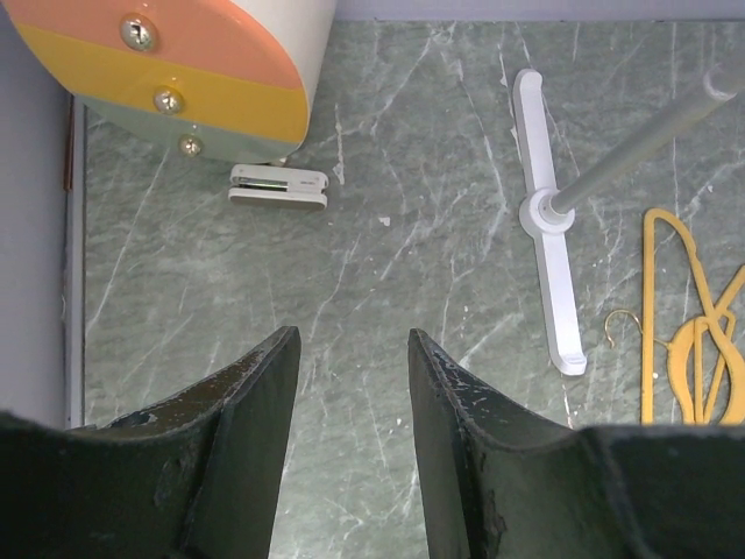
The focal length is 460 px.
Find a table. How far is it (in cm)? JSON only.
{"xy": [408, 233], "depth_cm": 52.8}
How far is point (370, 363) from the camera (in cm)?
49.1
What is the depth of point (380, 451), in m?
0.47
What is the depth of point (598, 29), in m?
0.63
